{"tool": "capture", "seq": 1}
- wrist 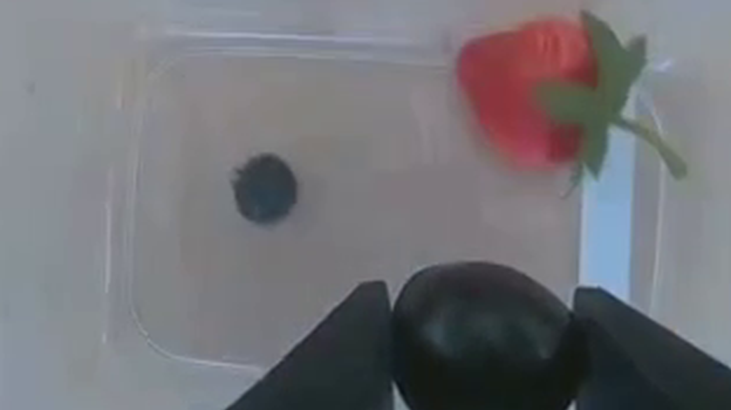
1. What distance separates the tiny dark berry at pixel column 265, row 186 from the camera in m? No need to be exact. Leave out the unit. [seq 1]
0.18
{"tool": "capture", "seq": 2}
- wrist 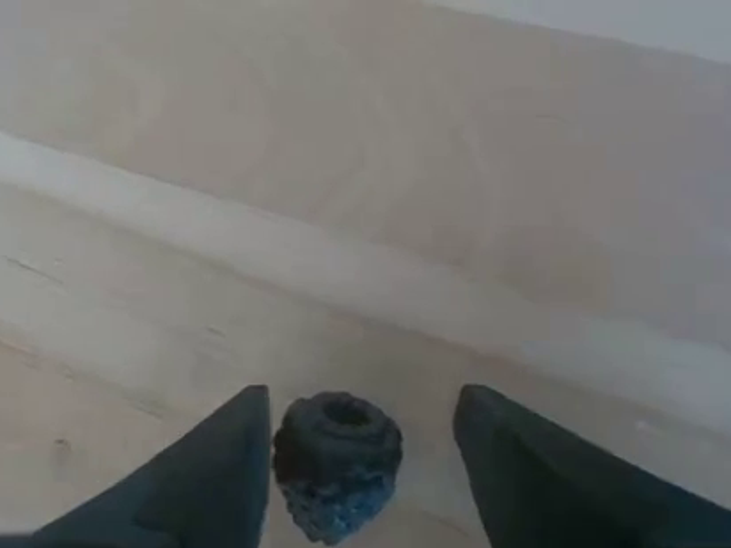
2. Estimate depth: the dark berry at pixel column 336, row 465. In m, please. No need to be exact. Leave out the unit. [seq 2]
0.09
